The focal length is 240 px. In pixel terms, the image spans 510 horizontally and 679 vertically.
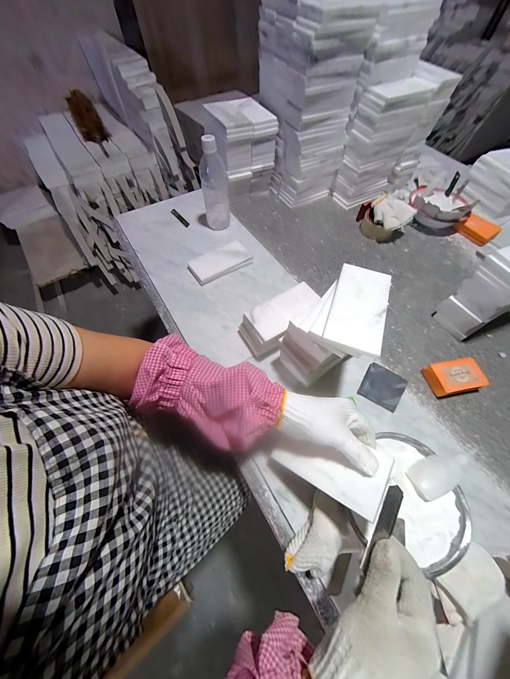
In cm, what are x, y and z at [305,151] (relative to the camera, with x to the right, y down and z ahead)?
(14.3, -52.9, 67.3)

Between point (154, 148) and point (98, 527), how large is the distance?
186.3 cm

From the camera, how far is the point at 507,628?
0.969 feet

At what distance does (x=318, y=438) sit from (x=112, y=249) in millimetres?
1663

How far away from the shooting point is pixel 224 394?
1.019ft

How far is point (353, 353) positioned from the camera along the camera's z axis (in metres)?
0.322

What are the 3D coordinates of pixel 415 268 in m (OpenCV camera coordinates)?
(0.435, -0.193, 0.648)

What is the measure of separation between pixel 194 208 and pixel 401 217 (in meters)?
0.605

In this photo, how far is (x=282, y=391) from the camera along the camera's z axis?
31.5 centimetres

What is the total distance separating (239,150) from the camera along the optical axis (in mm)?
661

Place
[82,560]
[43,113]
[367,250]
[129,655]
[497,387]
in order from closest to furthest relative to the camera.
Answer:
1. [82,560]
2. [129,655]
3. [497,387]
4. [367,250]
5. [43,113]

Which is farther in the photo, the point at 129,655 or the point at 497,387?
the point at 497,387

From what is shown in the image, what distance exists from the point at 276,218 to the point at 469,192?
0.624 m

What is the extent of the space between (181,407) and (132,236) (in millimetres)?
606

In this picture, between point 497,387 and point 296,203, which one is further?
point 296,203

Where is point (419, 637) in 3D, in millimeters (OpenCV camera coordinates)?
(139, 252, 202)

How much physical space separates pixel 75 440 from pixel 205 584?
1.278m

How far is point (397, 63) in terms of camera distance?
60.6 cm

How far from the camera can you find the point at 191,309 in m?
0.557

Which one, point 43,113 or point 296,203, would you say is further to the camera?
point 43,113

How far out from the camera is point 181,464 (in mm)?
425

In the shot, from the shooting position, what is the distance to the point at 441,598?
304 mm

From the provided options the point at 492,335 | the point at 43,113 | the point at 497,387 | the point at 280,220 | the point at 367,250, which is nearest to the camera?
the point at 497,387
